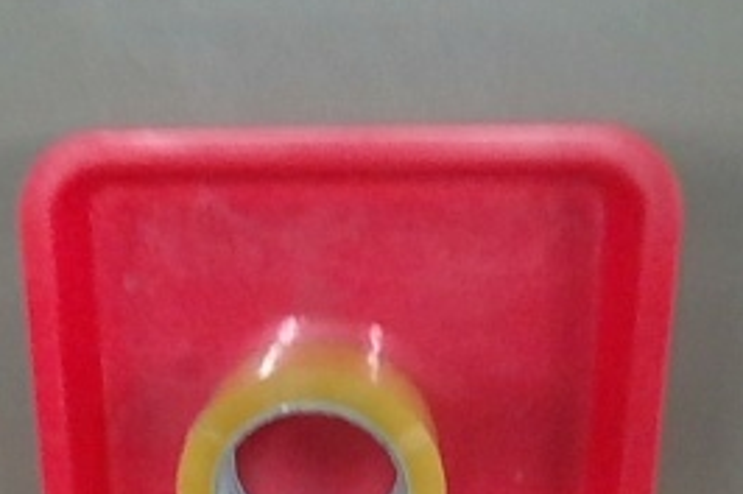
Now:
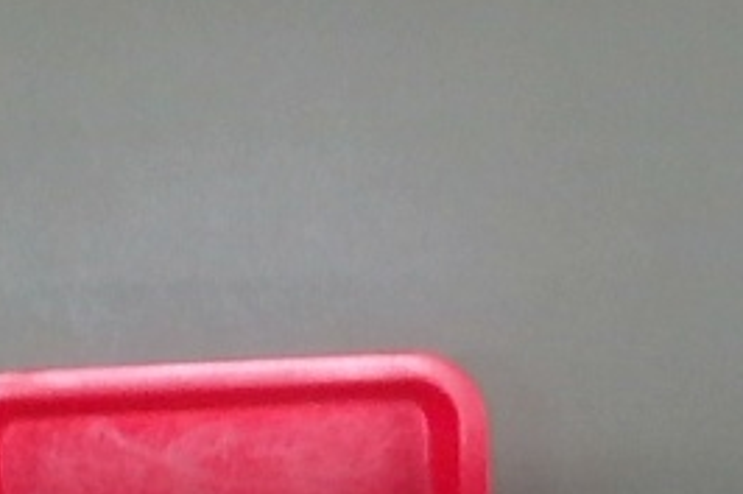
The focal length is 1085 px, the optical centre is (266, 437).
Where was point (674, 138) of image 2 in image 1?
out of view
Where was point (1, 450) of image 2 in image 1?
[93, 223]
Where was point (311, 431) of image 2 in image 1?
[461, 215]
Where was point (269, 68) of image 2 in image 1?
out of view
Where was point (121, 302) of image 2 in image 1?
[238, 45]
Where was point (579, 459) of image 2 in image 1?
out of view
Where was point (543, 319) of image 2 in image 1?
out of view
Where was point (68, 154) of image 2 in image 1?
out of view
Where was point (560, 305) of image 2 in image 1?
out of view
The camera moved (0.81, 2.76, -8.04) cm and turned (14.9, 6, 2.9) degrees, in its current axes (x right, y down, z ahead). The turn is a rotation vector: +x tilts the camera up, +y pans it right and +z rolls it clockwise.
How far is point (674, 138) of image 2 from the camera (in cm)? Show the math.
Same point in image 1: out of view, so can't triangulate
Depth ~ 54.1 cm
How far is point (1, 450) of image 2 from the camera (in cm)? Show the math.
Same point in image 1: (93, 223)
Lens distortion: small
With the camera's turn undone = (93, 223) rotated by (-14.9, -6, -2.9) degrees = (-26, 518)
Shift in y = 518 - 450 = 68 px
Pixels from centre = 518 - 437 = 81 px
Depth = (focal length * move down - pixels from centre * move ahead) / shift = (1085 * 2.76 - 81 * (-8.04)) / 68 = (2994.6 - (-651.24)) / 68 = 3645.84 / 68 = 53.6 cm
